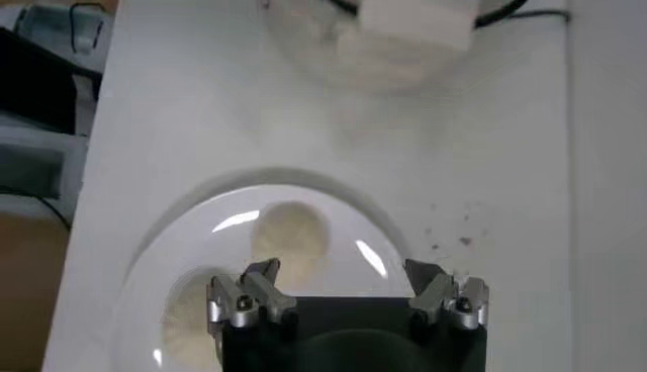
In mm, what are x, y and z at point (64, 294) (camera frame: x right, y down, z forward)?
(-271, 110, 338)

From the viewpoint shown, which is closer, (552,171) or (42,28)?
(552,171)

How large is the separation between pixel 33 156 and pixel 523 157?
3.472 feet

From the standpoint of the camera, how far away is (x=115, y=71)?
0.377 metres

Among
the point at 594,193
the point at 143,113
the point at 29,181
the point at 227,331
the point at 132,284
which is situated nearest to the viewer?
the point at 227,331

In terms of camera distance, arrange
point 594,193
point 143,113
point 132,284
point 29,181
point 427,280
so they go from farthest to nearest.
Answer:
point 29,181 → point 594,193 → point 143,113 → point 132,284 → point 427,280

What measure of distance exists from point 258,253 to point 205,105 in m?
0.181

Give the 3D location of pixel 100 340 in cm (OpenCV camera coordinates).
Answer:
(-23.3, 15.7, 33.7)

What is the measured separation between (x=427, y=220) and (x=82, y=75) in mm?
906

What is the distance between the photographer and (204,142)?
0.379 meters

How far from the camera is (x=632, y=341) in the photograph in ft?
1.155

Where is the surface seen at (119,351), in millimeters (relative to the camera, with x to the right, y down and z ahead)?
(-203, 160, 321)

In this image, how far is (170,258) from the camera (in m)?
0.344

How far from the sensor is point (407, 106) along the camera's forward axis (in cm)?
41.9

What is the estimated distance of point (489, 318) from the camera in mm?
398

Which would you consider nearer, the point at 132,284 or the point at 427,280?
the point at 427,280

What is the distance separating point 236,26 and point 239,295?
1.176ft

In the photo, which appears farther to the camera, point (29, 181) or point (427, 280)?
point (29, 181)

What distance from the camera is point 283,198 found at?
0.364 meters

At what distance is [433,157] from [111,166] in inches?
14.73

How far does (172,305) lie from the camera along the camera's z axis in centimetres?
34.1

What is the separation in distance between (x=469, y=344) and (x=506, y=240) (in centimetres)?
32.2

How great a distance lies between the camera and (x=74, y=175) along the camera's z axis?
32.50 inches
